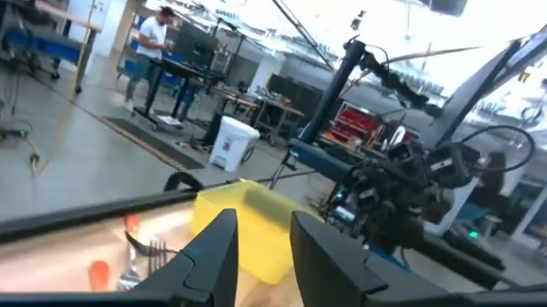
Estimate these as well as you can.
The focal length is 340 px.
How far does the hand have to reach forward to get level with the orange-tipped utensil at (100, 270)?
217 mm

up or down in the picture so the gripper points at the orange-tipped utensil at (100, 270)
down

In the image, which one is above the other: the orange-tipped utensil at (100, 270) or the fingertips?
the fingertips

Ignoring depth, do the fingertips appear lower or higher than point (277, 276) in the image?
higher

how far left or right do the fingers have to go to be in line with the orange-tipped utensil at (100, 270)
left by 163 mm

